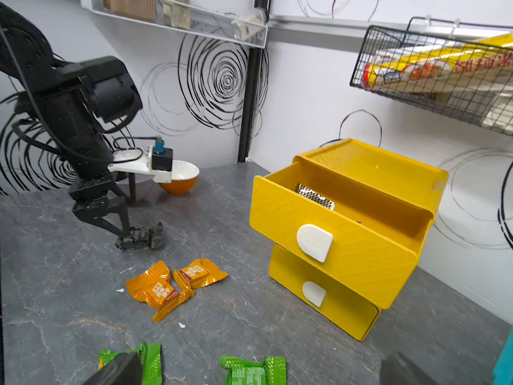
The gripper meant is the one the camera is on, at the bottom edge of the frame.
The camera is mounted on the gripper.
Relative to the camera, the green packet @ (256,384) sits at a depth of 30.6 centimeters.
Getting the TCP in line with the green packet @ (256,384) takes 0.6 centimeters to the left and 21.4 centimeters down.
